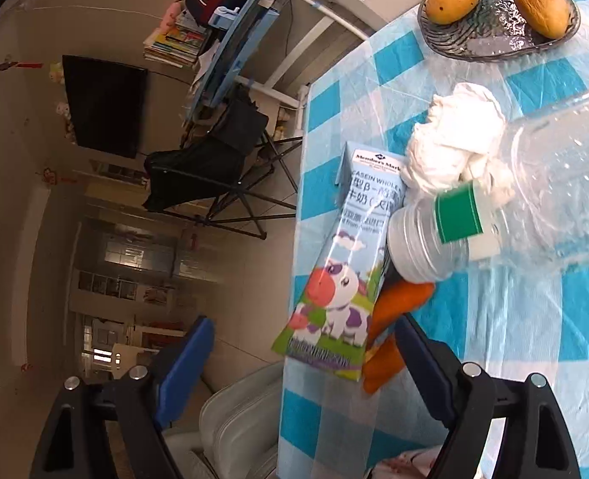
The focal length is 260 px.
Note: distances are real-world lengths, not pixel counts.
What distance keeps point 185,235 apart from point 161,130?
7.971 feet

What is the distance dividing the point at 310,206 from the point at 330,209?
0.032m

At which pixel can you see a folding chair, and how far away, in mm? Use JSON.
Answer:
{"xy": [212, 169], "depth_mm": 871}

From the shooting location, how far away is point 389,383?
13.7 centimetres

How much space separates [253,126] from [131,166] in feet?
7.423

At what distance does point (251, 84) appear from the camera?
1188mm

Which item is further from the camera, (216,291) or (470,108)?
(216,291)

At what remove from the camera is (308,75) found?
4.295ft

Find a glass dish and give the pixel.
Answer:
(499, 47)

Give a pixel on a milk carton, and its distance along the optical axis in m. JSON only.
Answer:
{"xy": [339, 287], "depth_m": 0.112}

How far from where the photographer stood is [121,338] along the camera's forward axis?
366.4 centimetres

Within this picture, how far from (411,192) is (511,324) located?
8.3 centimetres

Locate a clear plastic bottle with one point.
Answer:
(558, 203)

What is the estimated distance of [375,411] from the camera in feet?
0.450

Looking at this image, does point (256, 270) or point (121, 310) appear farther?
point (121, 310)

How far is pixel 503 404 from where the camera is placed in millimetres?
47

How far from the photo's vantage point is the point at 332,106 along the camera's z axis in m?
0.263

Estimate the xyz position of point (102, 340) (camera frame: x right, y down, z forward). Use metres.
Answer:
(-3.506, 1.765, 3.481)

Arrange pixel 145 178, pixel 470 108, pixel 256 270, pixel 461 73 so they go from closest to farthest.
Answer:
pixel 470 108 < pixel 461 73 < pixel 256 270 < pixel 145 178

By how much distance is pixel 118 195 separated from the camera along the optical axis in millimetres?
3215

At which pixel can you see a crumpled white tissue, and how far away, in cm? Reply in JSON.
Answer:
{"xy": [452, 140], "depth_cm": 9.0}

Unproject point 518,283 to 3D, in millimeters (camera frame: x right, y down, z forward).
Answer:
(108, 20, 89)
